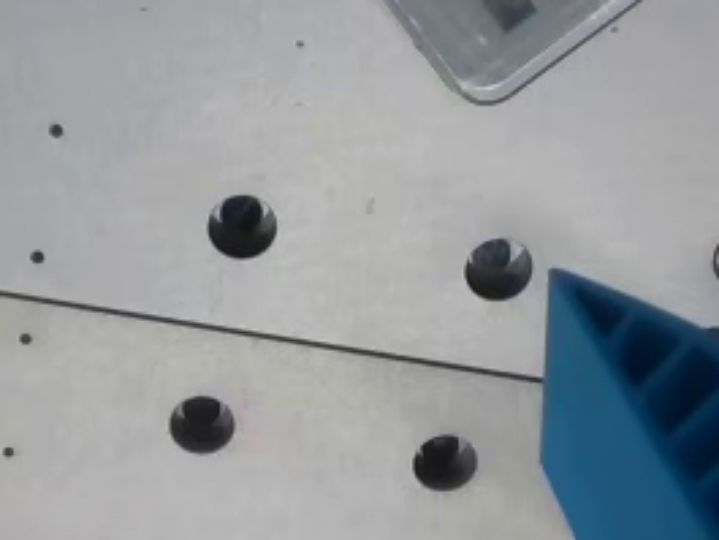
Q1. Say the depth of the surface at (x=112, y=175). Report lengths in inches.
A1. ~16.9 inches

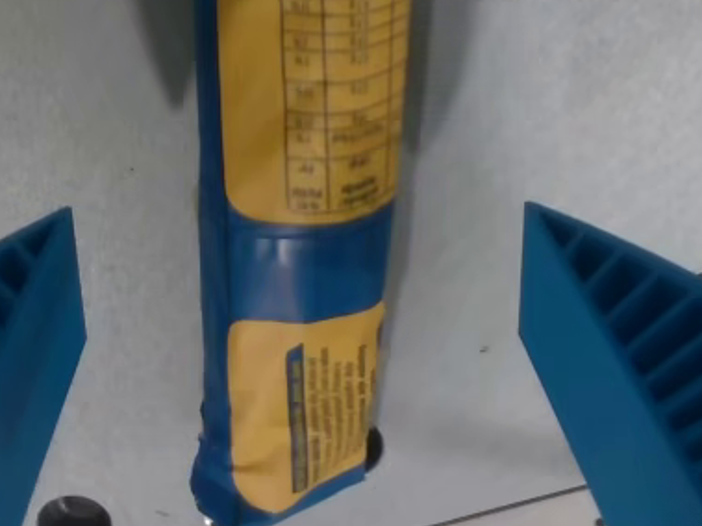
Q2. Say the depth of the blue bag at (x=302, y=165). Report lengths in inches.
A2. ~7.9 inches

